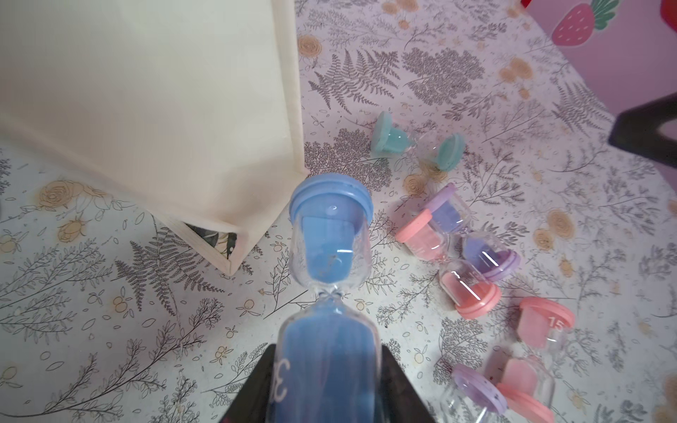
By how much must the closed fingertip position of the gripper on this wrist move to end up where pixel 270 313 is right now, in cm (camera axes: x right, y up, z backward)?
(-5.5, -3.2, -12.3)

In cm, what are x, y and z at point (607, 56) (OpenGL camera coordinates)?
(48.3, 26.5, -41.3)

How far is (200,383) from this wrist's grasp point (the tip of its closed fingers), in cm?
16.5

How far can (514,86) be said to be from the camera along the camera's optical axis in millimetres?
370

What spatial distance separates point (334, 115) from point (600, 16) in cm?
51.7

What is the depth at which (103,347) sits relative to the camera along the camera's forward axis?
0.19 metres

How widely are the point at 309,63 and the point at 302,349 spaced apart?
340 mm

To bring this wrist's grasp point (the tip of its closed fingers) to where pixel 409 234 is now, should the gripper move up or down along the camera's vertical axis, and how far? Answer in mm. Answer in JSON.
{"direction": "up", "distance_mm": 35}

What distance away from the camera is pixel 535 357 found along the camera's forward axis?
0.22 metres

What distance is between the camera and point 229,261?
0.721 ft

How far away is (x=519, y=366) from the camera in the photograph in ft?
0.71

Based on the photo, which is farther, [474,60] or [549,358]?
[474,60]

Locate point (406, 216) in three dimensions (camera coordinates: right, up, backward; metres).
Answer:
(0.087, 0.002, -0.271)

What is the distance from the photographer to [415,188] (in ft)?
0.93

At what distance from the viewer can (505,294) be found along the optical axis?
261mm

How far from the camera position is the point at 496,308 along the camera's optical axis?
0.25 meters

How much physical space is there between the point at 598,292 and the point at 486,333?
0.532 ft

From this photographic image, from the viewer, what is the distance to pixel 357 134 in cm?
29.5

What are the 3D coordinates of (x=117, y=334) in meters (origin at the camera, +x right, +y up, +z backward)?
(-0.177, -0.090, -0.197)

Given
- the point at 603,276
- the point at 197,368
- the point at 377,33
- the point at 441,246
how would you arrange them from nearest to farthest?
the point at 197,368 < the point at 441,246 < the point at 603,276 < the point at 377,33

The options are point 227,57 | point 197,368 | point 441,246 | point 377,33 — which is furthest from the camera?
point 377,33

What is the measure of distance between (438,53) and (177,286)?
1.487 feet

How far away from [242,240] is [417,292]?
7.12 inches

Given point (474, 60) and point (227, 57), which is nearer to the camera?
point (227, 57)

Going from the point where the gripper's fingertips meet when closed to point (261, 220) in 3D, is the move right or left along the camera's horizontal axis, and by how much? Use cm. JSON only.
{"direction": "left", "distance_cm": 6.6}

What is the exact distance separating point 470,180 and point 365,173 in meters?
0.14
